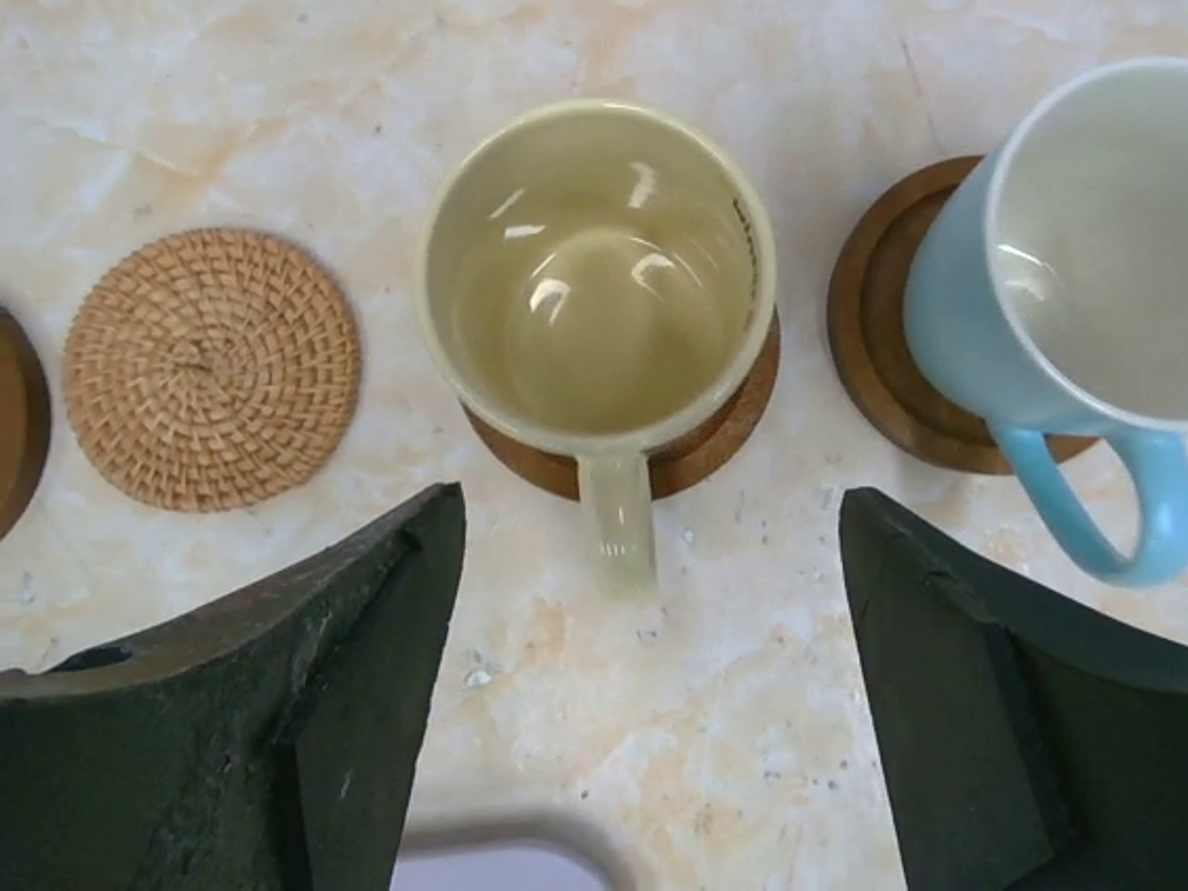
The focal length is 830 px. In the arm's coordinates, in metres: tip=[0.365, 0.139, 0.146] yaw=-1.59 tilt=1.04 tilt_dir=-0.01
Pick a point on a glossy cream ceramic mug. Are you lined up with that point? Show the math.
Glossy cream ceramic mug: pixel (597, 281)
Spot straight below the gripper: (658, 509)
Offset right in the image ≈ -0.022 m
Offset up in the image ≈ 0.077 m
Image right, in the arm's axes = (cos(yaw), sin(yaw)) = (cos(-1.59), sin(-1.59)) = (-0.019, -1.000)
Image up, in the arm's axes = (-sin(yaw), cos(yaw)) = (1.000, -0.019)
Move = offset right × image right + offset up × image up = -0.022 × (-0.019, -1.000) + 0.077 × (1.000, -0.019) = (0.077, 0.021) m
New position = tip + move = (0.365, 0.139) + (0.077, 0.021) = (0.442, 0.160) m
Length of the move = √(0.077² + 0.021²) = 0.080 m
Lined up (within 0.02 m)? 0.080 ≥ 0.02, so no
